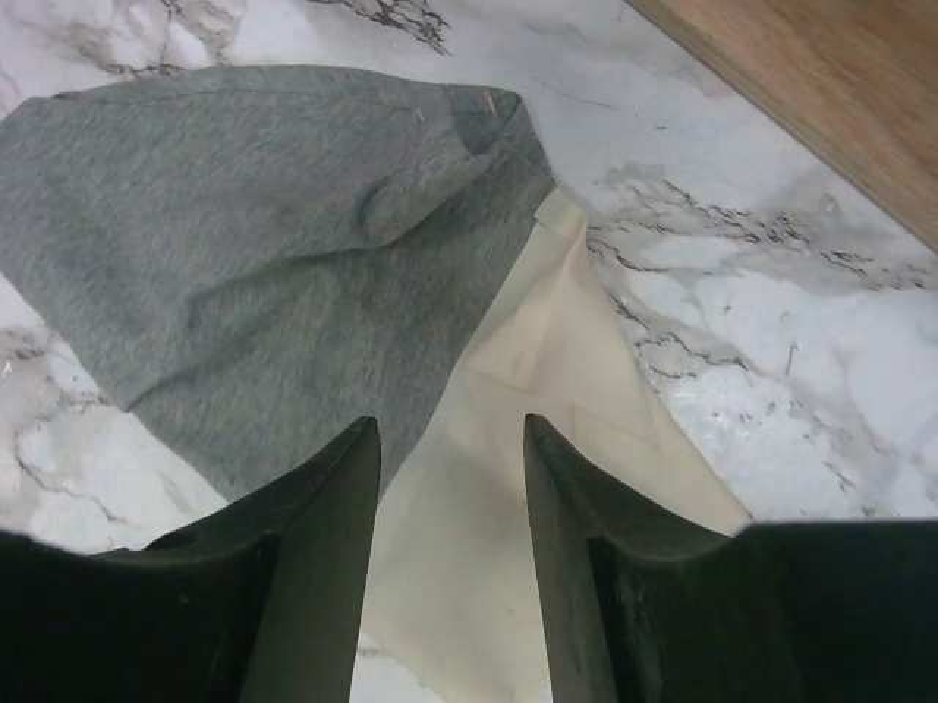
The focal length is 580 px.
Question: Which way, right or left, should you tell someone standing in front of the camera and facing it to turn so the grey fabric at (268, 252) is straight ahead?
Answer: right

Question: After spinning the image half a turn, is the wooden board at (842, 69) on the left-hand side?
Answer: yes

